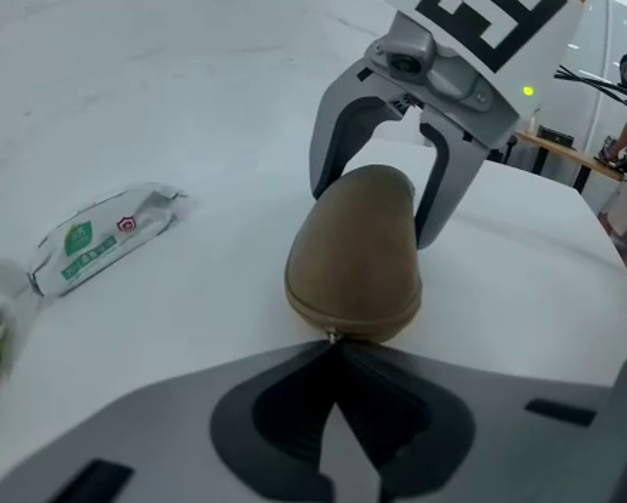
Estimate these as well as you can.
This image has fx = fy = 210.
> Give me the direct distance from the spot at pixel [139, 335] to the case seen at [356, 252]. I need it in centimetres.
roughly 15.6 cm
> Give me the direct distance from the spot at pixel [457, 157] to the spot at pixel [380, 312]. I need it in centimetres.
roughly 10.2 cm
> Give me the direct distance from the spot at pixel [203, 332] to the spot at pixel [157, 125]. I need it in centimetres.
roughly 28.5 cm
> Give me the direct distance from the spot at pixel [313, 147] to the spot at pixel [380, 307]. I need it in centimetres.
roughly 12.5 cm
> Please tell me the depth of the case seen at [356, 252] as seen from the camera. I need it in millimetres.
roughly 112 mm
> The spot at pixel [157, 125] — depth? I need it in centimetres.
roughly 23.6 cm
